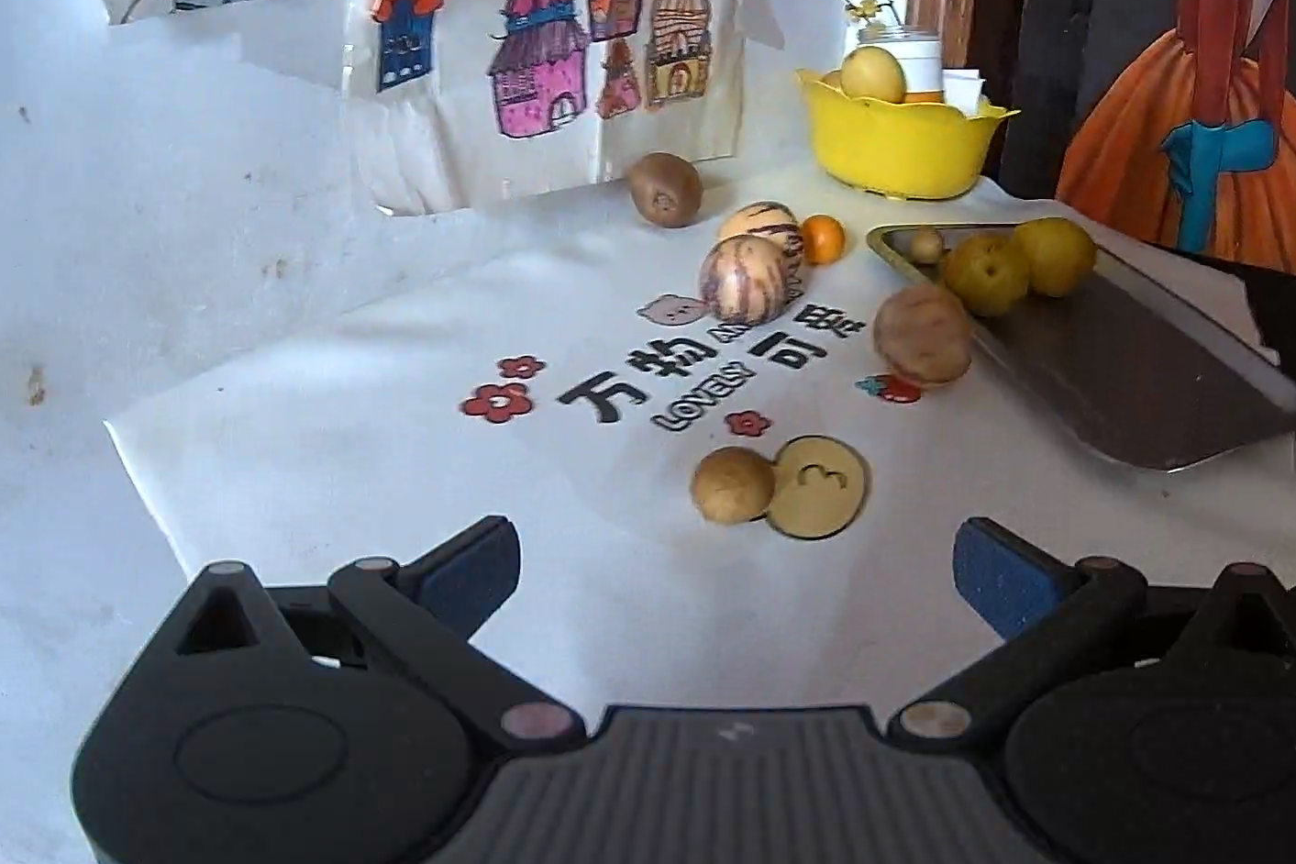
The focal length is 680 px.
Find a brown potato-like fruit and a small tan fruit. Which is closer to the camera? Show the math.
Brown potato-like fruit: at (921, 333), depth ≈ 29.6 cm
Small tan fruit: at (733, 484), depth ≈ 21.7 cm
Compare the depths: 21.7 < 29.6
Answer: small tan fruit
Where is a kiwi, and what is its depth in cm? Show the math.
Location: (664, 191)
Edges: (650, 153), (683, 227)
Apparent span = √((683 - 650)² + (227 - 153)²) = 81 px
Physical span ≈ 5.9 cm
Distance = focal length · physical span / apparent span = 680 · 5.9 / 81 = 49.5 cm
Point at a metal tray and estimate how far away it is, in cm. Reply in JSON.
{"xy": [1144, 383], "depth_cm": 33.6}
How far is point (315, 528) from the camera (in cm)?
19.7
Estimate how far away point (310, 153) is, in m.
0.285
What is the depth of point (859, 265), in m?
0.458
